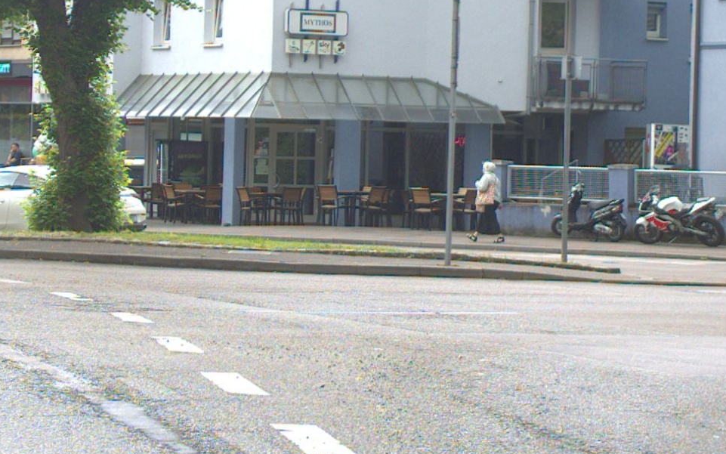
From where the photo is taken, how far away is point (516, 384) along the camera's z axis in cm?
1710

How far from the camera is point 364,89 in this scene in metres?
57.1

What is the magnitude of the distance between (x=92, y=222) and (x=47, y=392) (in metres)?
23.5

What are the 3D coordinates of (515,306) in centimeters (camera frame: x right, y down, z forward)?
(155, 80, 2639)

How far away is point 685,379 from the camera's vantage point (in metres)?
18.0

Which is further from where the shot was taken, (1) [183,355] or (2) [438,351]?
(2) [438,351]

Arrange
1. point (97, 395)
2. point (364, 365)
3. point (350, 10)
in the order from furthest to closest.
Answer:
point (350, 10) > point (364, 365) > point (97, 395)

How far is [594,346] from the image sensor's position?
20964 millimetres

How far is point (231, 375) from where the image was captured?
16.7 metres

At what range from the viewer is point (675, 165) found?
53.7 metres

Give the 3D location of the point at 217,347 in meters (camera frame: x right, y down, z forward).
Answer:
(-1.07, 0.89, 19.07)

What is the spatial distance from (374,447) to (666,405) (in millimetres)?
3832

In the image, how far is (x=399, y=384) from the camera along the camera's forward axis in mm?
16654

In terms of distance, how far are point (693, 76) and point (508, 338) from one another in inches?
1618

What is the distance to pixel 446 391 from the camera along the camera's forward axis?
53.5 ft

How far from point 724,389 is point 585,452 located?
167 inches

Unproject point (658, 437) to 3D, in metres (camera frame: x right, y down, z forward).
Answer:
(1.61, 1.14, 14.23)

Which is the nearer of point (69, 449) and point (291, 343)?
point (69, 449)

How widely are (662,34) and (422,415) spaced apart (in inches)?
1871

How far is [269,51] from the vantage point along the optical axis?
2262 inches

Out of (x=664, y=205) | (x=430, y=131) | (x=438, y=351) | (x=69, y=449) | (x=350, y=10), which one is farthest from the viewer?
(x=430, y=131)

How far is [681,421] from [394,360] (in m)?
3.83

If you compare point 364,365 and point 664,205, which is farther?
point 664,205
